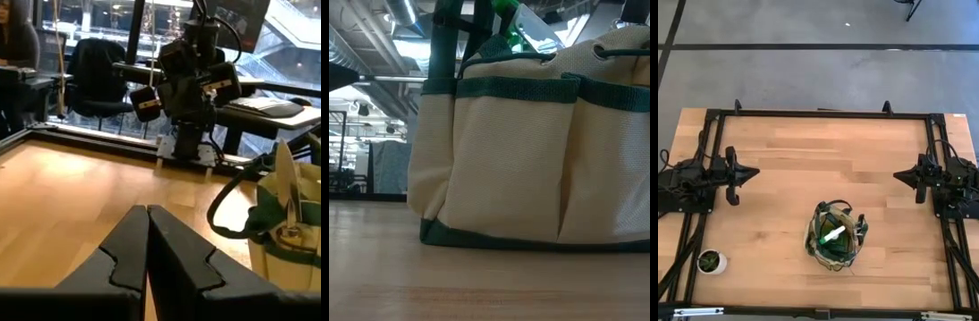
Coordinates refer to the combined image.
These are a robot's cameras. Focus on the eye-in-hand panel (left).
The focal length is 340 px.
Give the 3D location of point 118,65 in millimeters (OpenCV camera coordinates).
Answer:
(-194, -428, 1529)

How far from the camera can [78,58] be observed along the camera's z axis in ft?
9.162

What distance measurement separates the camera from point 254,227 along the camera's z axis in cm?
35.3

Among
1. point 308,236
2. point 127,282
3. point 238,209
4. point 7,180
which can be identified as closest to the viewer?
point 127,282

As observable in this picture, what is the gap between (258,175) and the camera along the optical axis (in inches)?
30.51

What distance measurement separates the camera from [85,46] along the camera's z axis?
2.768m

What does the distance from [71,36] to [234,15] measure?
85.33 inches

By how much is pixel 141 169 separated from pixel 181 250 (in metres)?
0.662

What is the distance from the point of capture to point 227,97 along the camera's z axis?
0.595 meters

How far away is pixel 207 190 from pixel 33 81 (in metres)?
1.739

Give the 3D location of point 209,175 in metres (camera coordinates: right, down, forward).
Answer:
(0.101, 0.032, 0.762)

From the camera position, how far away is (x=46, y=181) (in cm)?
58.3

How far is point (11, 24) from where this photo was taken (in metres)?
2.206

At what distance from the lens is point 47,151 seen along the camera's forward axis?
72.6cm

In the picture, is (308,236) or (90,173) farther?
(90,173)

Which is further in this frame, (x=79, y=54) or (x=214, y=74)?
(x=79, y=54)

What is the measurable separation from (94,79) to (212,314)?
289.8 cm
